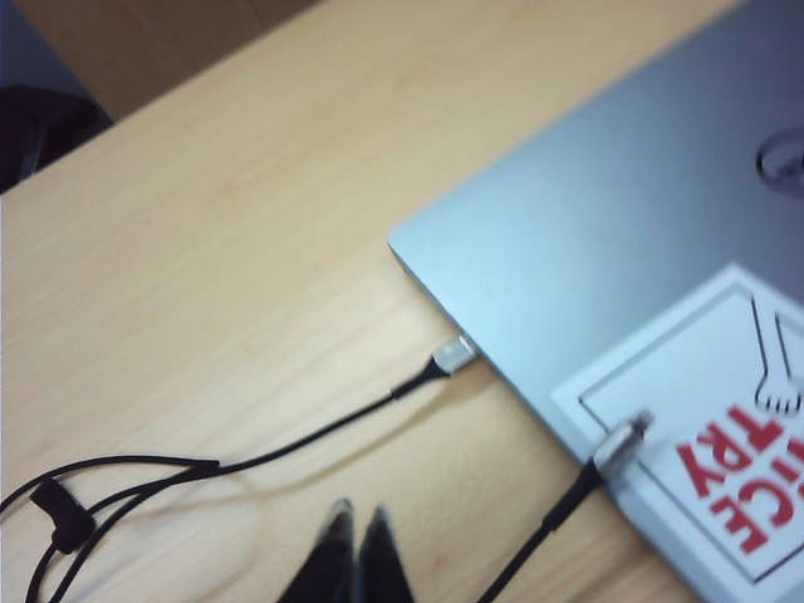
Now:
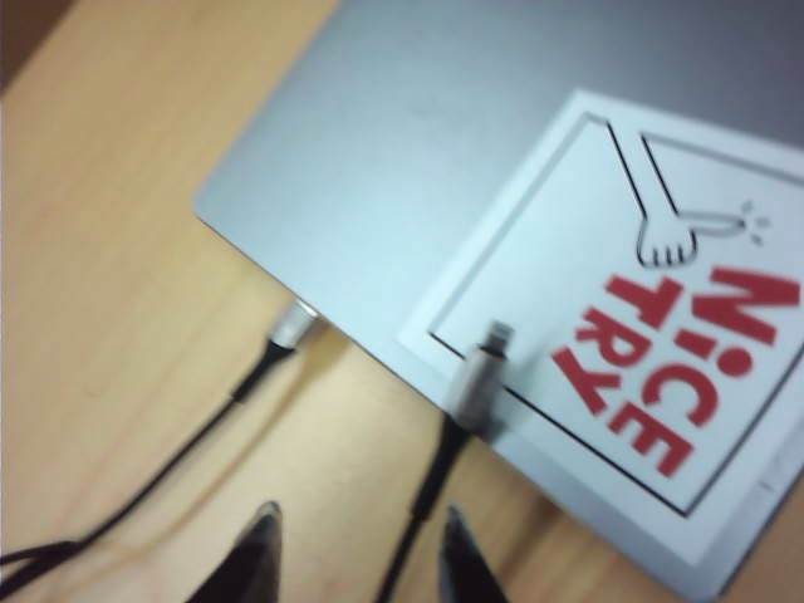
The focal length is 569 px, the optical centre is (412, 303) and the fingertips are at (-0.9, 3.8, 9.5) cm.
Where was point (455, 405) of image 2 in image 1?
[602, 460]
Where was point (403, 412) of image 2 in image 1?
[527, 448]
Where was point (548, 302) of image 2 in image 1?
[680, 408]
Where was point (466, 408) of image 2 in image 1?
[607, 465]
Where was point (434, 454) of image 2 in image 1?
[568, 489]
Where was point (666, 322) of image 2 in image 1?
[766, 450]
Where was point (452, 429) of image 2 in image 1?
[591, 476]
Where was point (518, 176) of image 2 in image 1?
[672, 310]
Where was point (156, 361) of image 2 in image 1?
[314, 343]
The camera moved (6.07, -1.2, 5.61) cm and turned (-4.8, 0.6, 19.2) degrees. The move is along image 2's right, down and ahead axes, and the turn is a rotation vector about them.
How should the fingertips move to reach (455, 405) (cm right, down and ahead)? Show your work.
In image 1: (602, 460)
Lens distortion: small
With the camera's turn undone = (602, 460) rotated by (4.8, -0.6, -19.2) degrees = (625, 342)
Parallax in x = 625 - 455 = 170 px
Pixels from centre = 625 - 412 = 213 px
Depth = (focal length * move right - pixels from centre * move ahead) / parallax = (569 * 6.07 - 213 * 5.61) / 170 = (3453.83 - 1194.93) / 170 = 2258.9 / 170 = 13.3 cm
Right of the camera = (x - centre x) * depth / focal length = (455 - 412) * 13.3 / 569 = 1.0 cm
Down from the camera = (y - centre y) * depth / focal length = (405 - 303) * 13.3 / 569 = 2.4 cm
Offset = (right, down, depth) - fingertips = (1.0, 2.4, 13.3) - (-0.9, 3.8, 9.5) = (1.9, -1.4, 3.8) cm
Would closing now pinch that exact spot? no
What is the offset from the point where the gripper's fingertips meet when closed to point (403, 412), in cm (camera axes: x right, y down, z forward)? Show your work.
In image 1: (527, 448)
Lens distortion: small
With the camera's turn undone = (527, 448) rotated by (4.8, -0.6, -19.2) degrees = (552, 355)
Parallax in x = 552 - 403 = 149 px
Pixels from centre = 552 - 412 = 140 px
Depth = (focal length * move right - pixels from centre * move ahead) / parallax = (569 * 6.07 - 140 * 5.61) / 149 = (3453.83 - 785.4) / 149 = 2668.43 / 149 = 17.9 cm
Right of the camera = (x - centre x) * depth / focal length = (403 - 412) * 17.9 / 569 = -0.3 cm
Down from the camera = (y - centre y) * depth / focal length = (412 - 303) * 17.9 / 569 = 3.4 cm
Offset = (right, down, depth) - fingertips = (-0.3, 3.4, 17.9) - (-0.9, 3.8, 9.5) = (0.6, -0.4, 8.4) cm
Would closing now pinch that exact spot? no
